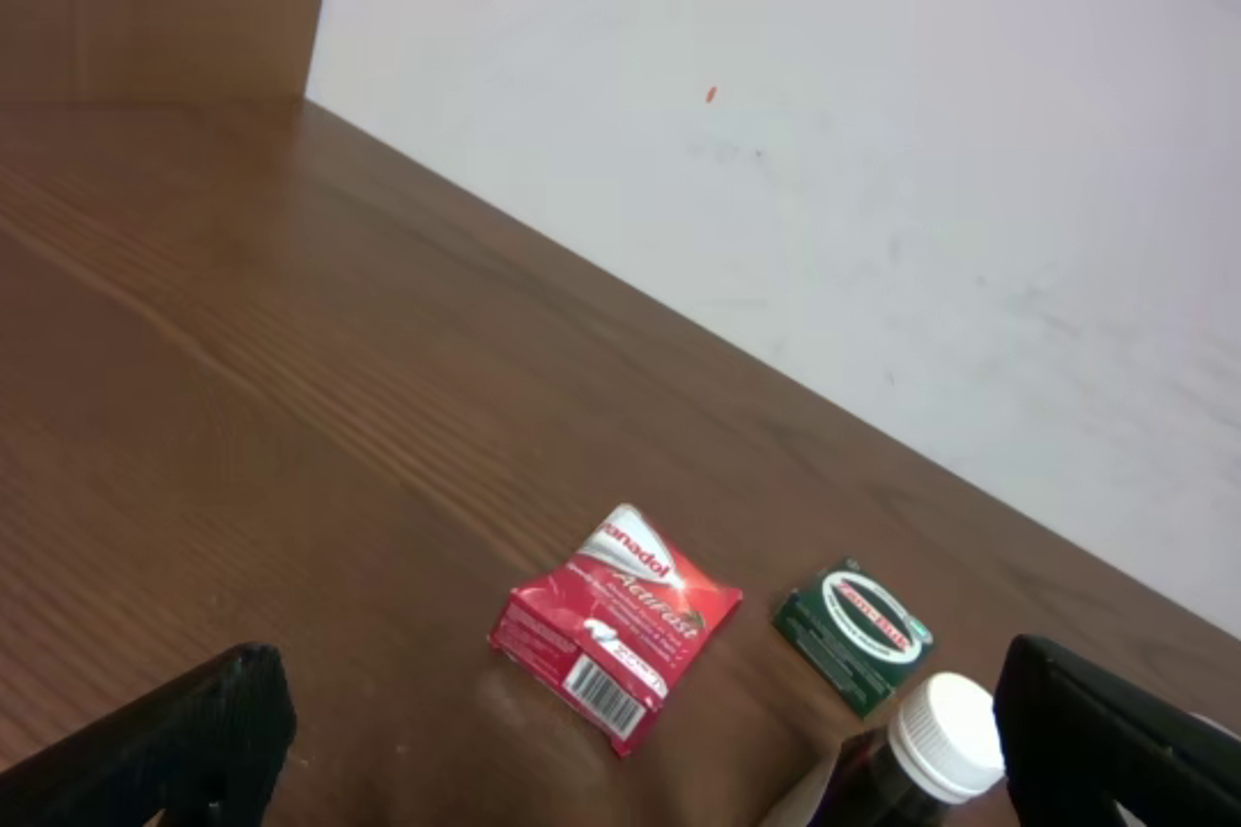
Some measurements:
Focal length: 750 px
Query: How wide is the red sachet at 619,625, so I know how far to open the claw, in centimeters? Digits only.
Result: 6.2
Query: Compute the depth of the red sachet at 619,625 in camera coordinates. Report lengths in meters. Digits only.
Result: 0.284
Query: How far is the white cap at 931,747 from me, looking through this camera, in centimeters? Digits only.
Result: 20.3
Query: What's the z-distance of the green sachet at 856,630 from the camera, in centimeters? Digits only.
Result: 35.6
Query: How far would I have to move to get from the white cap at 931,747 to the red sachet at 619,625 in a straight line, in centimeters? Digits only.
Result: 11.9
